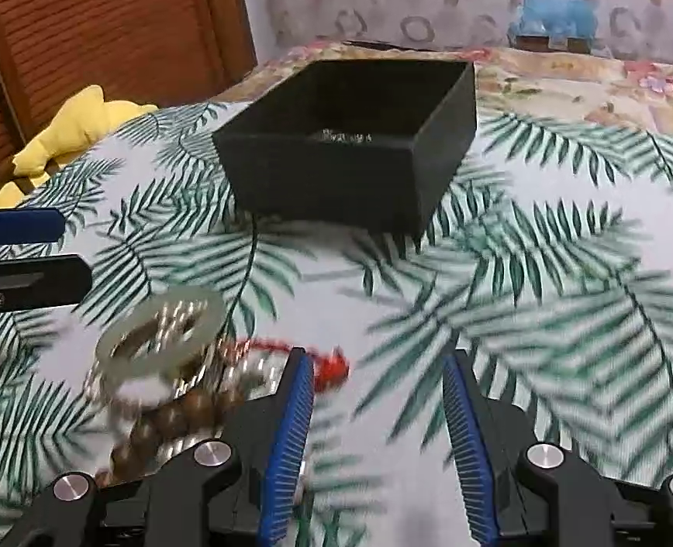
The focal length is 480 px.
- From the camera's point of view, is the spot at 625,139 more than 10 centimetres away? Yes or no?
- Yes
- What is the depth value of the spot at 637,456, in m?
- 0.139 metres
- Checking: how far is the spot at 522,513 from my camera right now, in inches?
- 2.7 inches
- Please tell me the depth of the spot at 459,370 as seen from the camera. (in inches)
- 4.3 inches
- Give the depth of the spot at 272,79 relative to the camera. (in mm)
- 1308 millimetres
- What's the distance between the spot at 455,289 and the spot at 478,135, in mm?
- 156 millimetres
